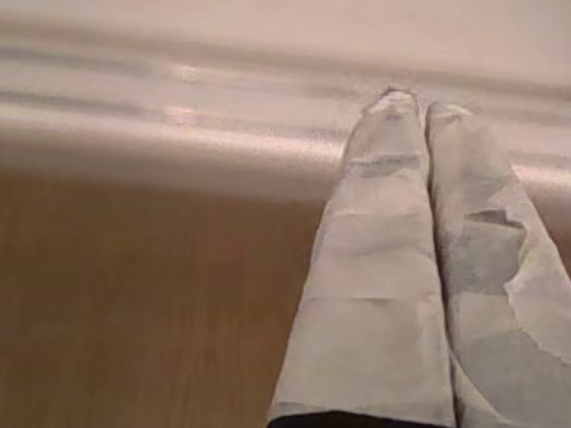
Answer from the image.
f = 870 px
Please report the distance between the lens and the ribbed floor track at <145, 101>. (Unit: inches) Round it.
~28 in

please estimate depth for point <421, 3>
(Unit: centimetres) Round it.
~75 cm

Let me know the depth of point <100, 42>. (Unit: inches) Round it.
~29 in

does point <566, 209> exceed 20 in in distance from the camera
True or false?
true

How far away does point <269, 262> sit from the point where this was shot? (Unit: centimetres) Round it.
~74 cm

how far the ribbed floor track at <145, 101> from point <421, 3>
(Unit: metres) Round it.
~0.26 m

